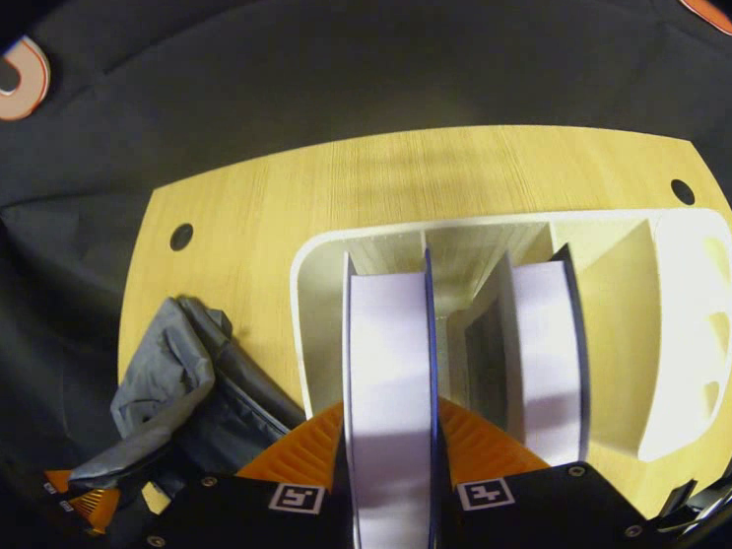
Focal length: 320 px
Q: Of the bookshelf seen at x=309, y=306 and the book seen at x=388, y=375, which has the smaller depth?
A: The book.
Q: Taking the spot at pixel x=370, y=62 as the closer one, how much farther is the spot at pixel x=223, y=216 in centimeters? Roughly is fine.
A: Approx. 19 cm.
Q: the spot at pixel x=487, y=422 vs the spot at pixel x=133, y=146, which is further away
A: The spot at pixel x=133, y=146.
